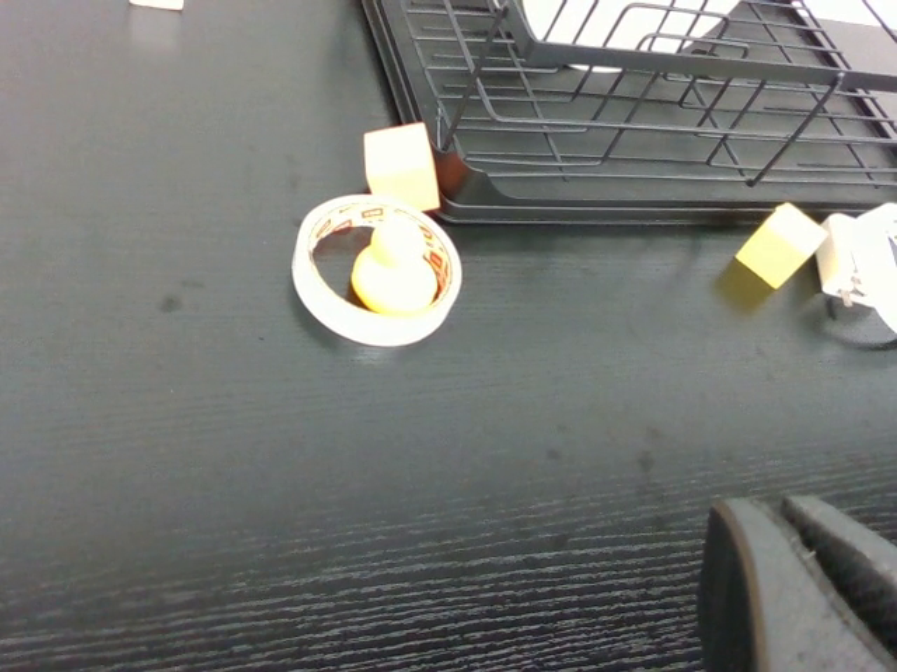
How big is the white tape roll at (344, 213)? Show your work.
True size ≈ 9.4 cm
Edge pixels: (298, 232), (450, 308)
Size in the image = √((450 - 298)² + (308 - 232)²) = 170 px
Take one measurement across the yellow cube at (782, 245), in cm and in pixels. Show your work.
True size ≈ 3.6 cm
Edge pixels: (761, 227), (802, 263)
Size in the image = √((802 - 761)² + (263 - 227)²) = 55 px
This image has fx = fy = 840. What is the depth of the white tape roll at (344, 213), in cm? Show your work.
Distance from the camera = focal length · true size / size in the image = 840 · 9.4 / 170 = 46.4 cm
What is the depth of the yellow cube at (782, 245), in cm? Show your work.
Distance from the camera = focal length · true size / size in the image = 840 · 3.6 / 55 = 55.0 cm
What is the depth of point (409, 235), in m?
0.47
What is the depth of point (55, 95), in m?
0.49
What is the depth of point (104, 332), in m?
0.41
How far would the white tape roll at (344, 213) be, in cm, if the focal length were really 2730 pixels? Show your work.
Distance from the camera = focal length · true size / size in the image = 2730 · 9.4 / 170 = 151.0 cm
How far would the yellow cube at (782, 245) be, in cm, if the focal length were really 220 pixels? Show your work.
Distance from the camera = focal length · true size / size in the image = 220 · 3.6 / 55 = 14.4 cm
